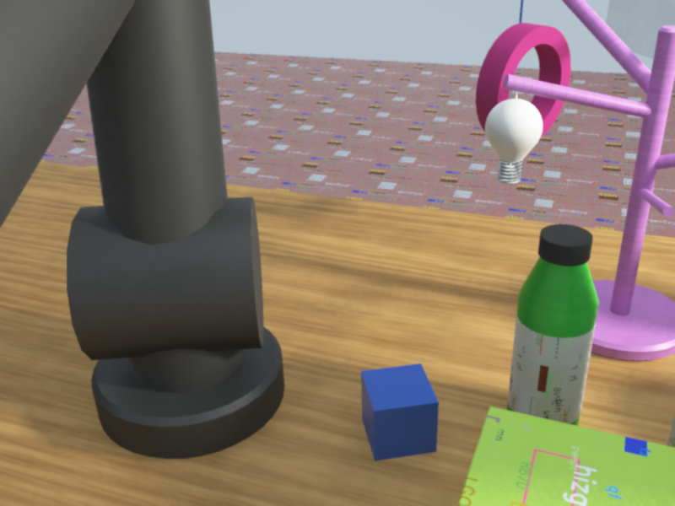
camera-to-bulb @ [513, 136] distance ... 48.1 cm
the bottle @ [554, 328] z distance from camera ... 42.5 cm
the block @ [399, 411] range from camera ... 44.3 cm
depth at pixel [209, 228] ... 43.5 cm
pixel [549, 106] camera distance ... 66.1 cm
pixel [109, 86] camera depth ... 40.5 cm
